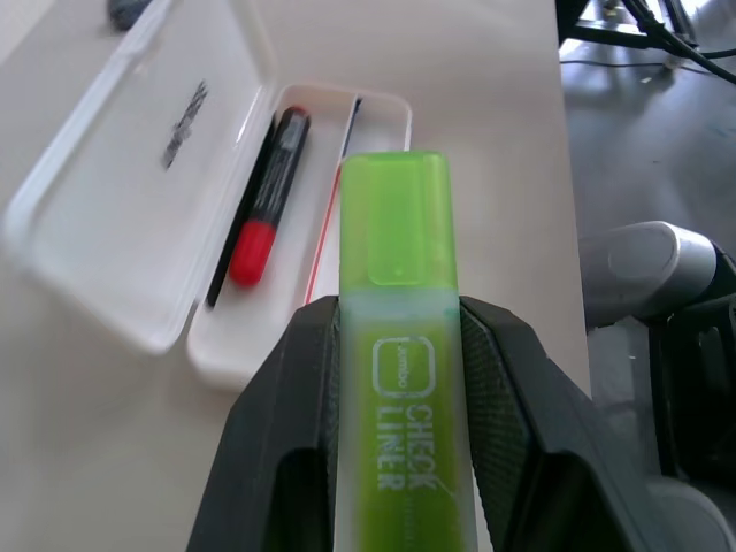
<question>Give the pixel coordinates of the green highlighter.</question>
<answer>[404, 380]</answer>
